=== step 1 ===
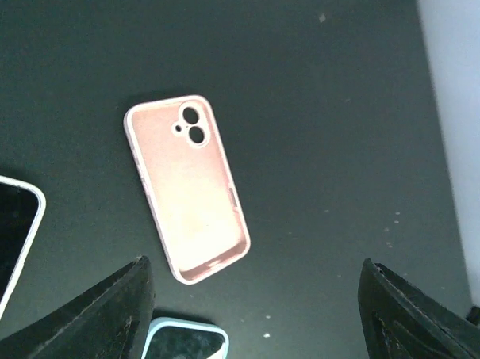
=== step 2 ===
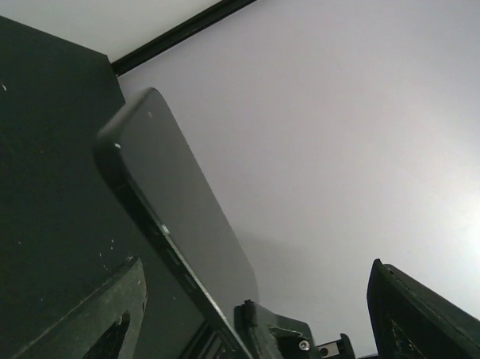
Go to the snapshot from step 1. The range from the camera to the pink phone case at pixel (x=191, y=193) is 26.8 centimetres.
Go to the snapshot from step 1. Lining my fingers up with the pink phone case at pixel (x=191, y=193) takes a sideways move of 5.7 centimetres to the left.
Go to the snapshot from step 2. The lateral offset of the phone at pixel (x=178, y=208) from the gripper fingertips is 3.1 centimetres to the left.
